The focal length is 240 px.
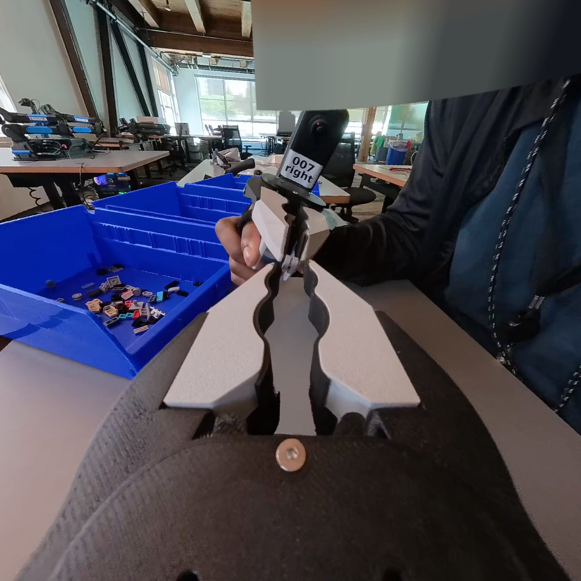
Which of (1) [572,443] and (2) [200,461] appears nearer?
(2) [200,461]

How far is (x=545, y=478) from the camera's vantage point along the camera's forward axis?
196 millimetres

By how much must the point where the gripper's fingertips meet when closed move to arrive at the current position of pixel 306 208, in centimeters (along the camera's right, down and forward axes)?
(1.4, -6.1, 7.5)

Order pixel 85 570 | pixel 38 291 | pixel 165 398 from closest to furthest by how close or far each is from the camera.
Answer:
1. pixel 85 570
2. pixel 165 398
3. pixel 38 291

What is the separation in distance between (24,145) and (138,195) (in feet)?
6.271

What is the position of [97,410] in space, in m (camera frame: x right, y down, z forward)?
(-0.179, 0.112, 0.227)

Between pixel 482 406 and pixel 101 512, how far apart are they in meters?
0.316

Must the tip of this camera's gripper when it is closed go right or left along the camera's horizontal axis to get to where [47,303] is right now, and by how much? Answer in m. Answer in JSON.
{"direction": "left", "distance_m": 0.195}

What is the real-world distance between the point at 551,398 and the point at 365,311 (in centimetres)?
30.3

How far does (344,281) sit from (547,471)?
12.22 inches

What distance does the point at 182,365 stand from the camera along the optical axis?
0.243ft

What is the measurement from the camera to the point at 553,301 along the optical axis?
234 mm

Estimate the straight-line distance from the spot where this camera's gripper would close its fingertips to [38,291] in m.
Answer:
0.441

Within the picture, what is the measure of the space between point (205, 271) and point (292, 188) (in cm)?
21.5

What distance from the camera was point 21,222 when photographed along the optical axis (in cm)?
34.3

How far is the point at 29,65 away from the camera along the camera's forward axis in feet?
10.213

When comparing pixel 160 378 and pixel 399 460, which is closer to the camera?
pixel 399 460

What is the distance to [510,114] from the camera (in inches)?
9.50

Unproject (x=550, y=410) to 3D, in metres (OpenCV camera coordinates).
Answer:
(0.262, 0.121, 0.246)

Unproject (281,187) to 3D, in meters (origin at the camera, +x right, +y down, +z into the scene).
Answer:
(-0.008, -0.098, 0.232)

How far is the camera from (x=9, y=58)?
2860mm

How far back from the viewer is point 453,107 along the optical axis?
0.295 meters

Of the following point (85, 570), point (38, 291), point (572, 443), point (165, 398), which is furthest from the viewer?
point (38, 291)

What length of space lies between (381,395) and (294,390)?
203 mm

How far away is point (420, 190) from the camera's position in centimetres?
36.6

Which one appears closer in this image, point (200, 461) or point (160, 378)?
point (200, 461)

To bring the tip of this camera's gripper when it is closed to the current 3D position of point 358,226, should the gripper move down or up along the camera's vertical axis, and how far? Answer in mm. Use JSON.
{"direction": "up", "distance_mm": 88}
